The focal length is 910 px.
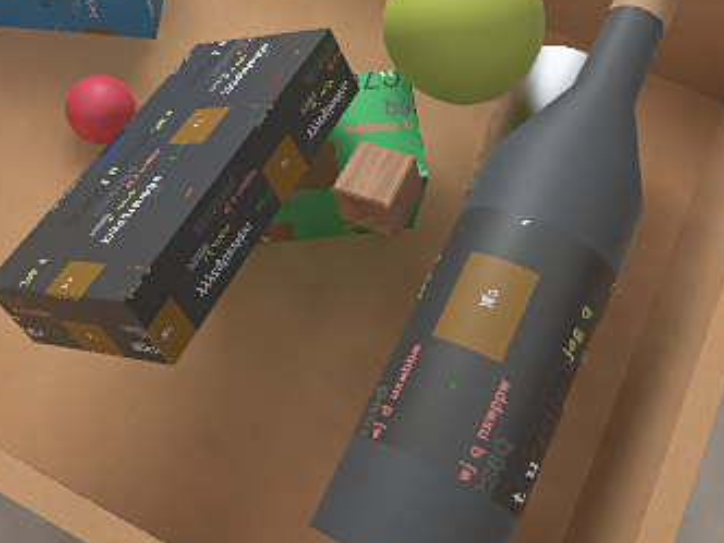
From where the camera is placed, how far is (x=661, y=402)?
41.1cm

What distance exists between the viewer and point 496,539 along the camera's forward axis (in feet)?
1.19

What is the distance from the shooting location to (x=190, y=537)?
0.46m

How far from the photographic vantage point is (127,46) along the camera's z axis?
553mm

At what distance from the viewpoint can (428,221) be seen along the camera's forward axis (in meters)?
0.53

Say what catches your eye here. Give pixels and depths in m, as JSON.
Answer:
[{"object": "bottle", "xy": [502, 328], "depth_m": 0.372}, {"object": "ball", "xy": [99, 107], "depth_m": 0.496}]

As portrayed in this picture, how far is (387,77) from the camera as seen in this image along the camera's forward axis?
47.8cm

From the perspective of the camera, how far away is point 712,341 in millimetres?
390

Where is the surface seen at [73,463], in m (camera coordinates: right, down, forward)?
(-0.146, 0.096, 0.469)

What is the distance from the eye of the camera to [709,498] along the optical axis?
48.9 centimetres
